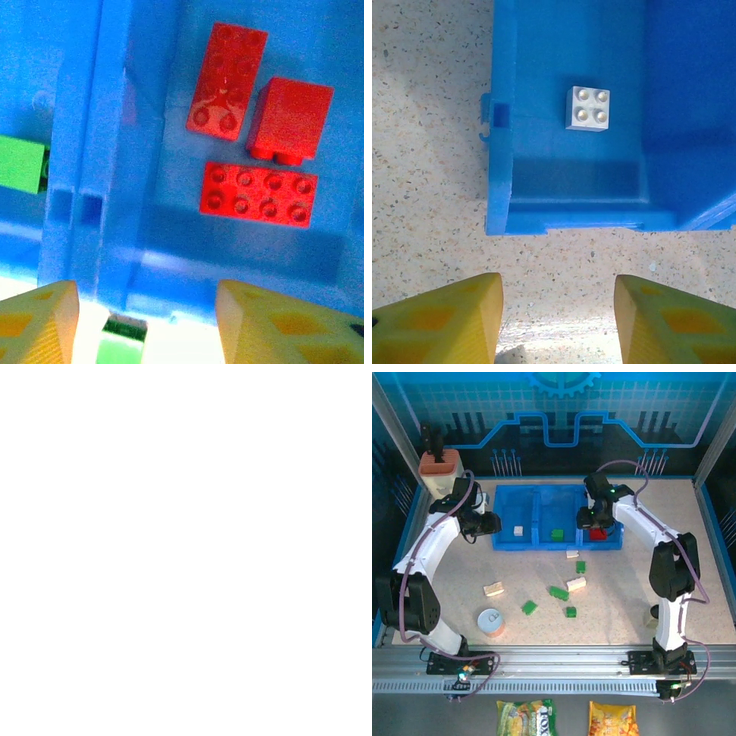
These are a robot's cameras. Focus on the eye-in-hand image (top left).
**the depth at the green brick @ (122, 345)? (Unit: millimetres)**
About 206 millimetres.

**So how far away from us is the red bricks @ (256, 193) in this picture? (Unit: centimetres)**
That's 17.3 centimetres.

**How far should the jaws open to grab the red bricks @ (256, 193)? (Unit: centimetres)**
Around 3.1 centimetres, I'd say.

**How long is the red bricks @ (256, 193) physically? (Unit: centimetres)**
It comes to about 6.3 centimetres.

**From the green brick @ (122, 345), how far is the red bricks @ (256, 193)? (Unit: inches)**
roughly 5.4 inches

